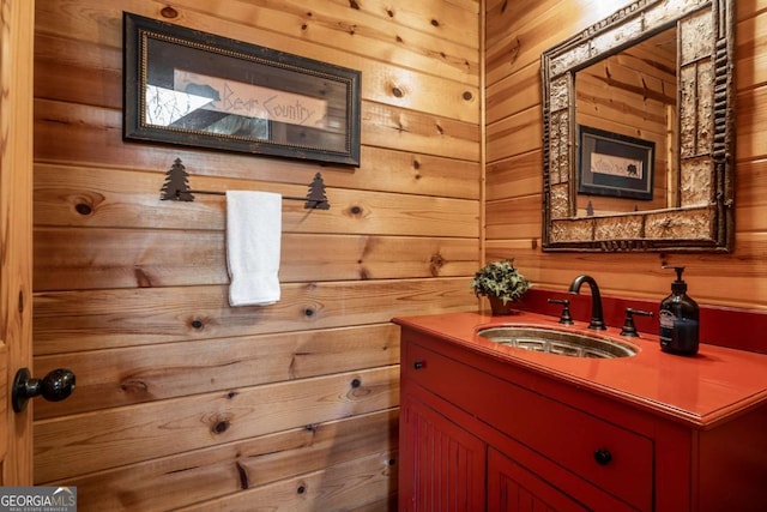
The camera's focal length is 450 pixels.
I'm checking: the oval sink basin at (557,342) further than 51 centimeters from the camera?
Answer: yes
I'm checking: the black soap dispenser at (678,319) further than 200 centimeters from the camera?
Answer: no
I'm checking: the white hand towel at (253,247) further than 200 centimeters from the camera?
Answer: no
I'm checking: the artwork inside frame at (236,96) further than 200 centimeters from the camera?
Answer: no
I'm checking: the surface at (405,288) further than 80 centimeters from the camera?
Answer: yes
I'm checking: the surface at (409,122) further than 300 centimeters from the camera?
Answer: no
